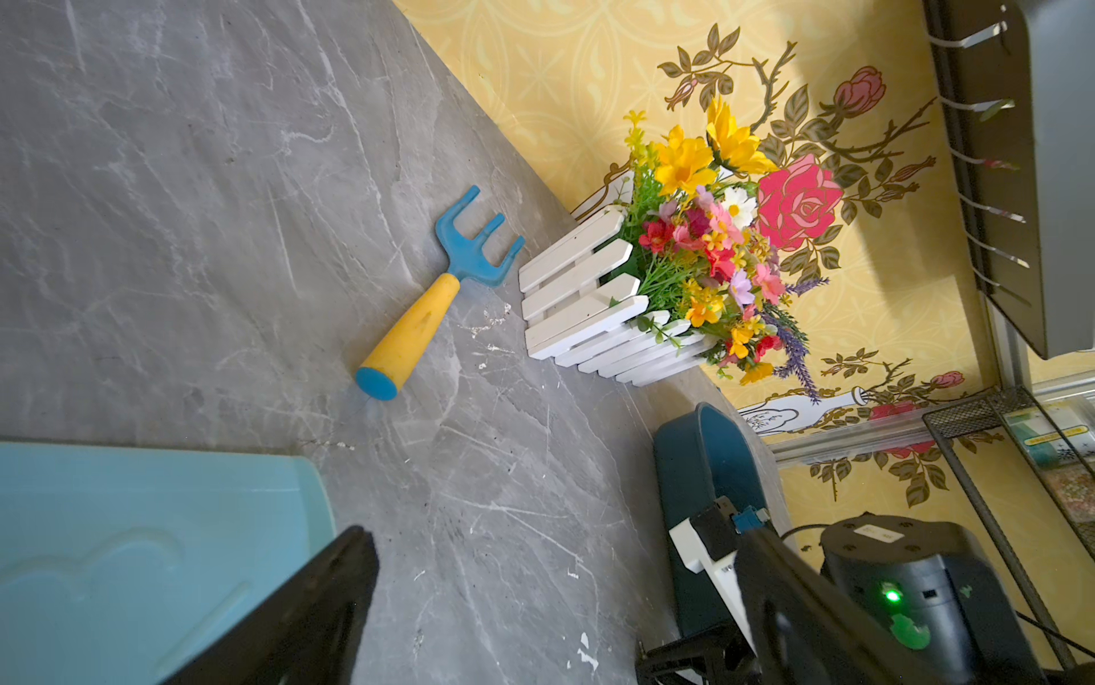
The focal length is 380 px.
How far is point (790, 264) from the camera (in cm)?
56.8
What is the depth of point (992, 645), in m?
0.175
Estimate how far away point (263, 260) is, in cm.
20.8
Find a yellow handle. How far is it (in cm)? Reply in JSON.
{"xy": [385, 369], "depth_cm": 21.3}
